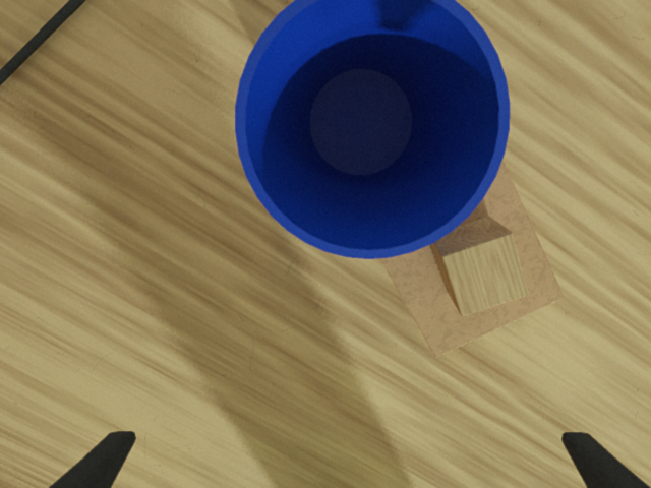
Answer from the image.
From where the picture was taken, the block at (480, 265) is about 168 millimeters away.
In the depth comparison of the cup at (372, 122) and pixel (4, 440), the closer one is the cup at (372, 122).
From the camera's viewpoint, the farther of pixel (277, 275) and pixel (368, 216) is pixel (277, 275).
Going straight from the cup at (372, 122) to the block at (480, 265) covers 84 millimeters.
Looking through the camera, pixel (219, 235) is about 224 millimeters away.
